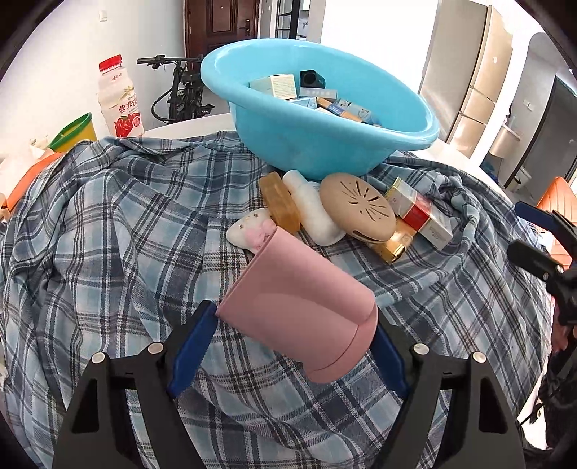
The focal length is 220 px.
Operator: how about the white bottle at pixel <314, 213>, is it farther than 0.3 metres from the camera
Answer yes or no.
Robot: no
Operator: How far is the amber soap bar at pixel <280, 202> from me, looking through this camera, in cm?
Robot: 19.2 centimetres
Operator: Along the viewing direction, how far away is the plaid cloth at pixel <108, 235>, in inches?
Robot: 6.0 inches
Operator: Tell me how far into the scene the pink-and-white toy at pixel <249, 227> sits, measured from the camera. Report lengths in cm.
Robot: 19.0 centimetres
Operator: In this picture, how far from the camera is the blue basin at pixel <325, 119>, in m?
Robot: 0.138 metres
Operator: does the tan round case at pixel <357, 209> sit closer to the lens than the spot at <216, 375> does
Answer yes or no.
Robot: no
